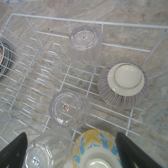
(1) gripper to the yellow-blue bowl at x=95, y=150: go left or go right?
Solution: The side of the gripper that the yellow-blue bowl at x=95, y=150 is on is the right.
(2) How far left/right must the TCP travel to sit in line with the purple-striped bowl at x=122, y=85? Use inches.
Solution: The left/right displacement of the purple-striped bowl at x=122, y=85 relative to the tool tip is 4.0 in right.
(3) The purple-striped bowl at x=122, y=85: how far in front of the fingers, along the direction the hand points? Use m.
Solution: The along-axis distance from the fingertips to the purple-striped bowl at x=122, y=85 works out to 0.100 m.
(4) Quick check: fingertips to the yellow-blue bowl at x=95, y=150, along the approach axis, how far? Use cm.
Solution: Measured along the approach axis, the fingertips are short of the yellow-blue bowl at x=95, y=150 by 4.3 cm.
